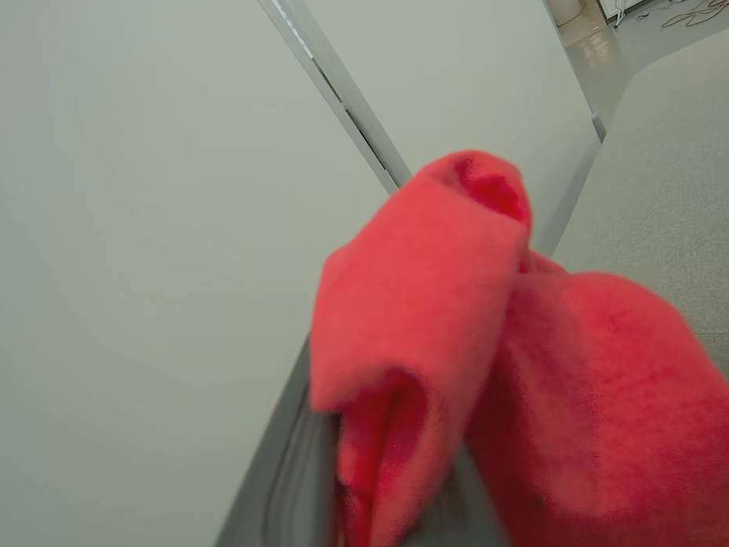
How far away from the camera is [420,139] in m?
0.82

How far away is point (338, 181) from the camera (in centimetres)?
68.5

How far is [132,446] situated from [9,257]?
10.31 inches

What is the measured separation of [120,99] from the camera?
45.9 centimetres

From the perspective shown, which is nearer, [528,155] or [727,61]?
[727,61]

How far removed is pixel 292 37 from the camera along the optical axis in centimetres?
63.5

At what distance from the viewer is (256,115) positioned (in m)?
0.58

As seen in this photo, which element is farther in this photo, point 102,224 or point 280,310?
point 280,310

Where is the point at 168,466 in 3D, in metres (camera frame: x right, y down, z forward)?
(-0.254, 0.252, 0.490)

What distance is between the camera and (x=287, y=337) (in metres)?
0.61

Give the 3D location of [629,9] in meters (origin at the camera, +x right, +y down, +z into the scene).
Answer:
(2.254, -2.240, 3.118)

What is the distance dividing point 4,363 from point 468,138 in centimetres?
92.5

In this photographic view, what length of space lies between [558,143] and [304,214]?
3.064ft

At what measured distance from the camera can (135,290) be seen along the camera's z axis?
47.1 cm

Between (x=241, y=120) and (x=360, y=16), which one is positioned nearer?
(x=241, y=120)

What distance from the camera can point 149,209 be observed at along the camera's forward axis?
482mm

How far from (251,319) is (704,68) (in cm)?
109.2
